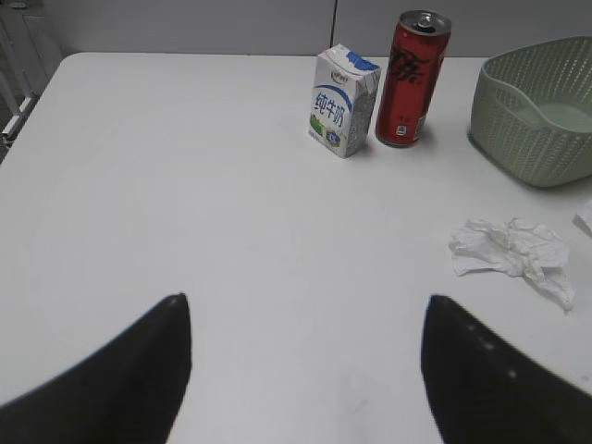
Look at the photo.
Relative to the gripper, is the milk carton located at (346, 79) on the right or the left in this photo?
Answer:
Right.
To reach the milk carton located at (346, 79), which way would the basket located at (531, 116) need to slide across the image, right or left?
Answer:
Left.
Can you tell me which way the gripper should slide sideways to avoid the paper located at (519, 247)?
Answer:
Left.
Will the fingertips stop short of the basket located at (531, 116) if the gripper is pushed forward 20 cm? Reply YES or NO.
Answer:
YES.
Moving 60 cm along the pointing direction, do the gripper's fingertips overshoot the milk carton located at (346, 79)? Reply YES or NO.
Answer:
YES.
